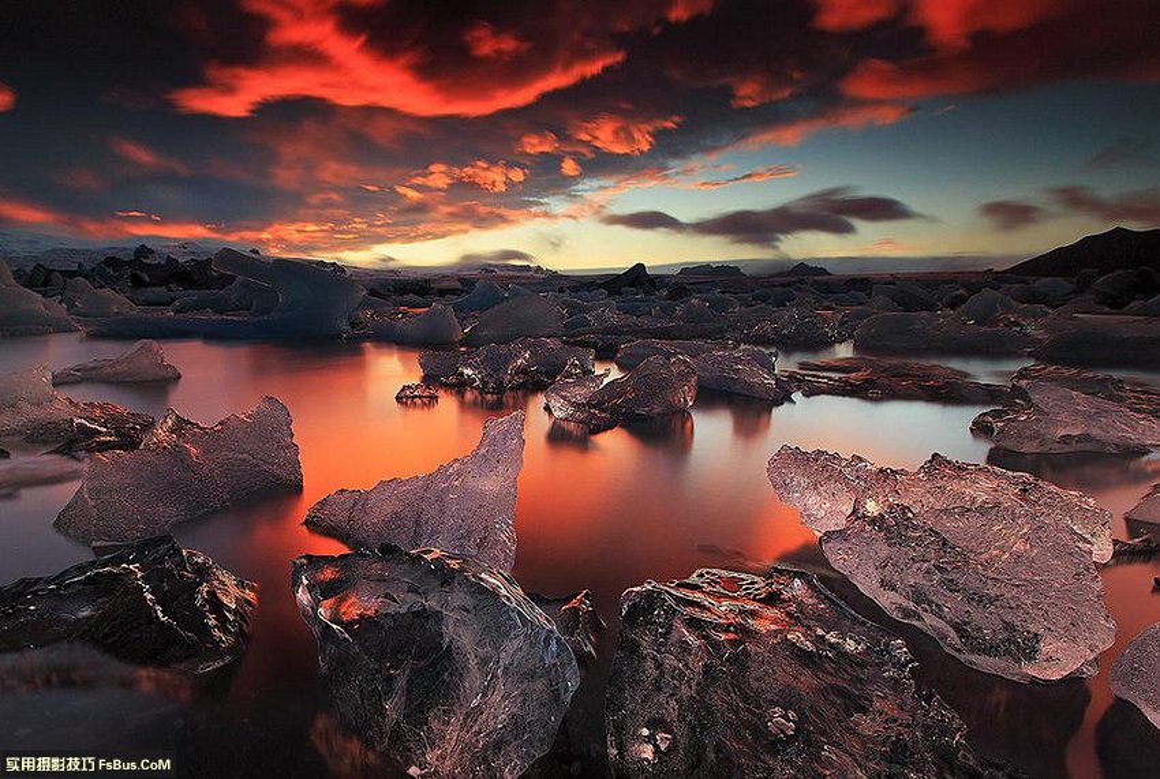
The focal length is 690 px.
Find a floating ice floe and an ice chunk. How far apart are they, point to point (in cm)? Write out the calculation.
Floating ice floe: at (183, 474), depth ≈ 271.5 cm
Ice chunk: at (965, 555), depth ≈ 196.1 cm
Gap in the image plane ≈ 264.3 cm
Depth gap = 271.5 - 196.1 = 75.4 cm
Distance = √(gap in the image plane² + depth gap²) = √(264.3² + 75.4²) = 274.8 cm
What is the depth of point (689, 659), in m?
1.583
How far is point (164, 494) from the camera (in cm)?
262.2
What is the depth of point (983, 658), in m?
1.796
